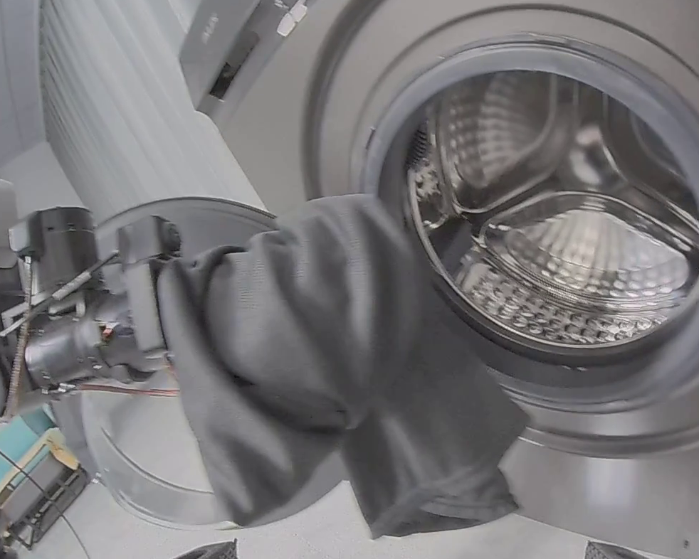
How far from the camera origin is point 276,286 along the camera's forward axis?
0.165 m

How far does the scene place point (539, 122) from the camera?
0.458 m

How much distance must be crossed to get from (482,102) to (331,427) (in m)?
0.534

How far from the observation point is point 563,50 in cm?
17.7

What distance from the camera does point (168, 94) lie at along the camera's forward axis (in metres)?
1.412

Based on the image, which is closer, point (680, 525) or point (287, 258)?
point (287, 258)

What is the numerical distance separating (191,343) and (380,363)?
0.285ft

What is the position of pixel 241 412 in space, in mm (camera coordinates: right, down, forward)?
(-46, 53, 145)

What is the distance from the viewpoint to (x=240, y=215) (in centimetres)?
38.5

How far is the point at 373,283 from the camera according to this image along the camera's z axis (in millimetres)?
168

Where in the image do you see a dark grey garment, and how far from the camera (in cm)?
(331, 362), 15.7 cm

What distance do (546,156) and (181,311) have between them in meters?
0.500

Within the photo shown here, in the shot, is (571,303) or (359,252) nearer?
(359,252)

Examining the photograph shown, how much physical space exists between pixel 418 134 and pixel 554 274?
0.368 metres

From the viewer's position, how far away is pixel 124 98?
170.3 centimetres

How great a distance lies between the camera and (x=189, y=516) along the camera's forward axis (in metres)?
0.396

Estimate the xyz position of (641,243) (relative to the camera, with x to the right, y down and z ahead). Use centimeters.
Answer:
(40.9, -7.1, 43.6)

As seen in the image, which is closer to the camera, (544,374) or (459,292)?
(544,374)
